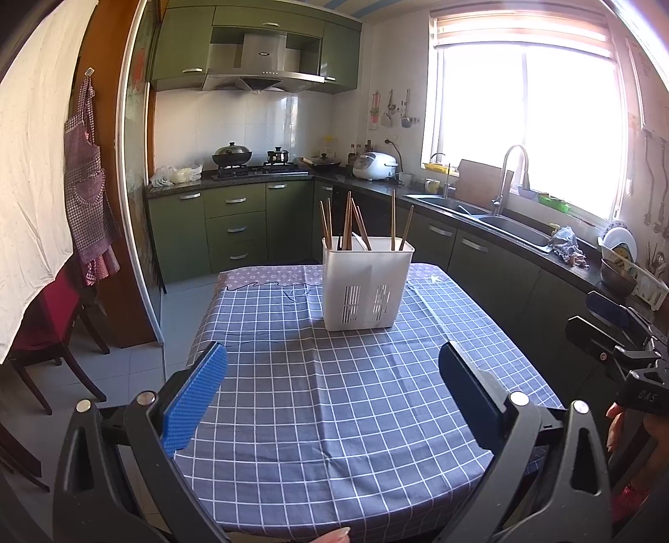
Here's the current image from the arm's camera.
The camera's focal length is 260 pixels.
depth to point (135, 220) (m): 1.07
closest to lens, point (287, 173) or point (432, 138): point (432, 138)
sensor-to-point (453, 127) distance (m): 1.46
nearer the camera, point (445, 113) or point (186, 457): point (186, 457)
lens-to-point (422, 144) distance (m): 1.63
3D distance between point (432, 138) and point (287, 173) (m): 1.14
